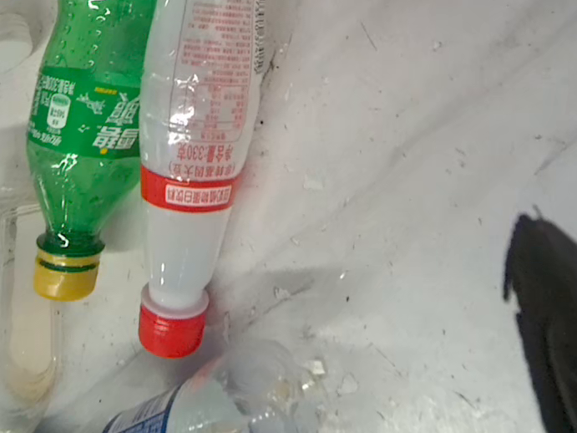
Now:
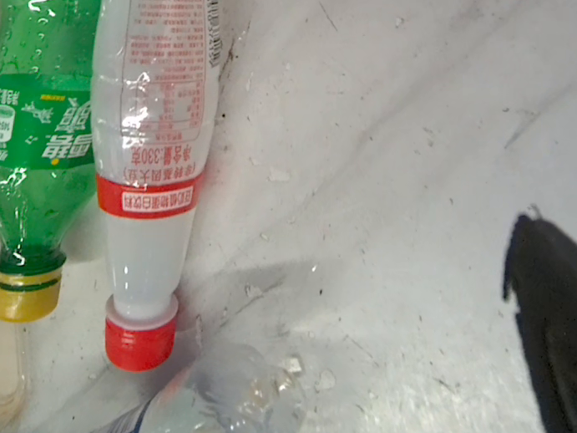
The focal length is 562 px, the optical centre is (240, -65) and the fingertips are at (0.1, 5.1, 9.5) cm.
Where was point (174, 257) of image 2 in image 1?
[209, 253]
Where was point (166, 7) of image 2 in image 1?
[218, 13]
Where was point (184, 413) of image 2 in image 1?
[211, 401]
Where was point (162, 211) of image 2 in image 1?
[202, 206]
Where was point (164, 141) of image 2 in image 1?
[208, 140]
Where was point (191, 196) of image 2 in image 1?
[229, 195]
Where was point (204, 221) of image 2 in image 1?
[238, 222]
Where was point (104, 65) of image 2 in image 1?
[156, 64]
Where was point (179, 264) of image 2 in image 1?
[213, 260]
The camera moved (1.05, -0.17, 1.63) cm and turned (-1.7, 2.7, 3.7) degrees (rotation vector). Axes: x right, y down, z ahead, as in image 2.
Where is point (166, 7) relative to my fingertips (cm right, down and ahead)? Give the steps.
In image 1: (218, 13)
Lens distortion: small
Without the rotation = (218, 13) rotated by (1.7, -2.7, -3.7) degrees = (196, -2)
Parallax in x = 196 - 166 = 30 px
Pixels from centre = 196 - 240 = -44 px
Depth = (focal length × move right - pixels from centre × move ahead) / parallax = (562 × 1.05 - (-44) × 1.63) / 30 = (590.1 - (-71.72)) / 30 = 661.82 / 30 = 22.1 cm
Right of the camera ≈ -2.9 cm
Down from the camera ≈ 2.6 cm
From the fingertips = (right, down, depth) - fingertips = (-2.9, 2.6, 22.1) - (0.1, 5.1, 9.5) = (-3.0, -2.5, 12.6) cm
Between the fingers? no
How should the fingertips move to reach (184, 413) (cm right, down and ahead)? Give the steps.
In image 1: (211, 401)
Lens distortion: small
Without the rotation = (211, 401) rotated by (1.7, -2.7, -3.7) degrees = (214, 376)
Parallax in y = 376 - 413 = -37 px
Pixels from centre = 376 - (-65) = 441 px
Depth = (focal length × move down - pixels from centre × move ahead) / parallax = (562 × (-0.17) - 441 × 1.63) / (-37) = (-95.54 - 718.83) / (-37) = -814.37 / (-37) = 22.0 cm
Right of the camera ≈ -2.2 cm
Down from the camera ≈ 17.5 cm
From the fingertips = (right, down, depth) - fingertips = (-2.2, 17.5, 22.0) - (0.1, 5.1, 9.5) = (-2.3, 12.4, 12.5) cm
Between the fingers? no
